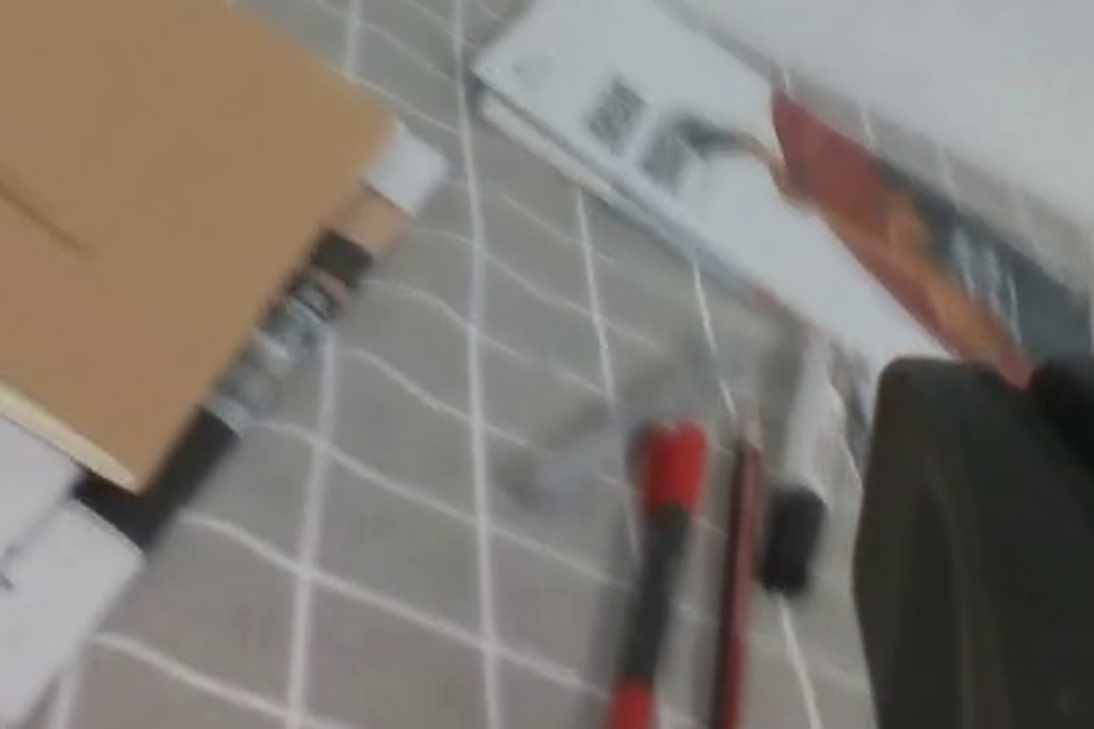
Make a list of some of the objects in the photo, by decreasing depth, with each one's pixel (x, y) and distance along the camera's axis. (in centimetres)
- black marker: [406, 171], 52.5 cm
- white and black marker: [798, 514], 46.4 cm

